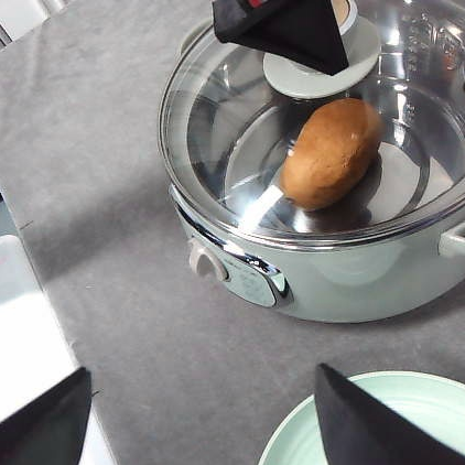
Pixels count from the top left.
For the orange-brown potato at [332, 154], is its width over 0.1 meters?
(1) No (2) Yes
(1) No
How far is the orange-brown potato at [332, 154] from me, looking through this camera?
(1) 0.744 meters (2) 0.352 meters
(2) 0.352 meters
How long is the orange-brown potato at [332, 154] at its longest point?
(1) 0.023 meters (2) 0.011 meters (3) 0.045 meters (4) 0.089 meters
(4) 0.089 meters
